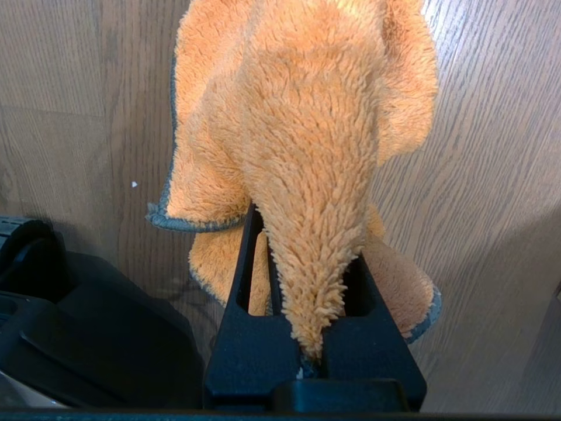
From the lens, the surface at 452,187 is about 47.3 centimetres away.
The surface at 186,371 has a depth from the camera of 49.5 centimetres.
Judging by eye, the surface at 477,337 is 57.8 centimetres from the camera.
Comparing the surface at 118,117 with the surface at 430,366, the object at greater depth is the surface at 430,366.
The camera depth at the surface at 460,211 is 48.7 centimetres.
The photo places the surface at 142,269 at a depth of 53.1 centimetres.
